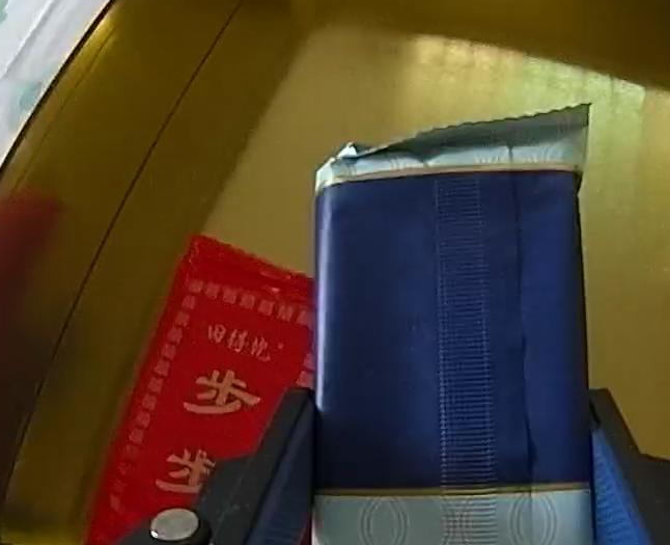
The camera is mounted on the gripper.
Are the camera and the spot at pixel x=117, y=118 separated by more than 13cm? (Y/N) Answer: Y
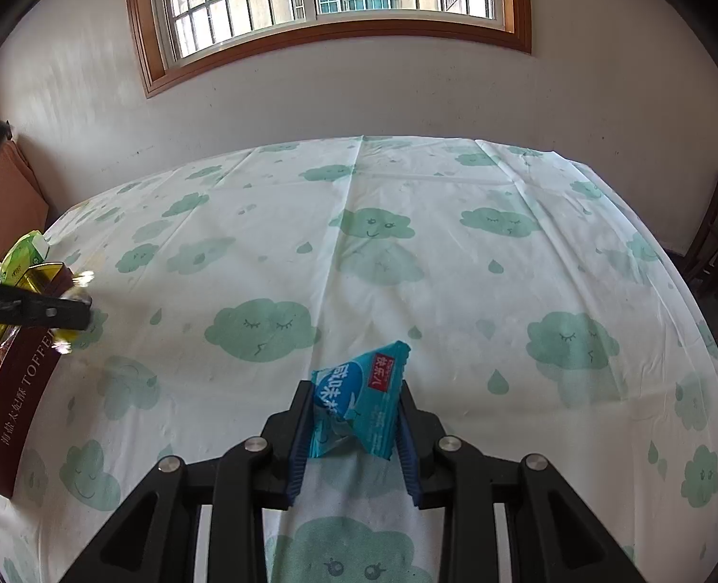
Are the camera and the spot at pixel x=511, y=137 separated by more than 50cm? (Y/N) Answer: Y
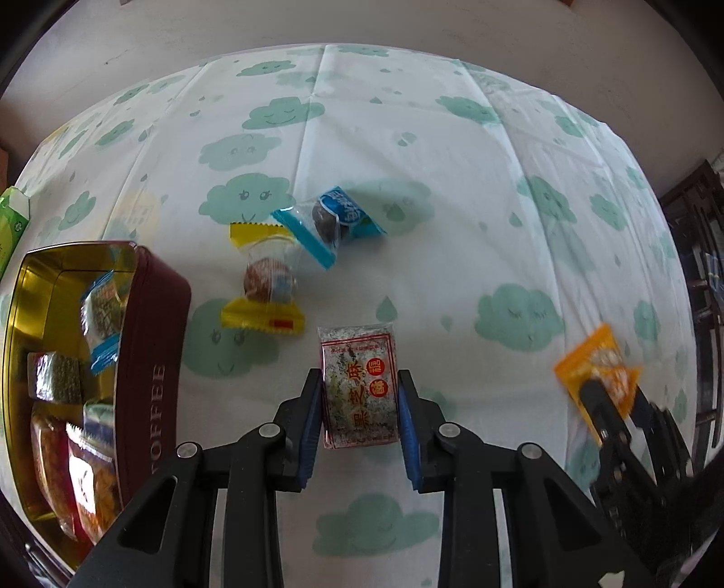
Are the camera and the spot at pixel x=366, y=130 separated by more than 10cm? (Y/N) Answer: Y
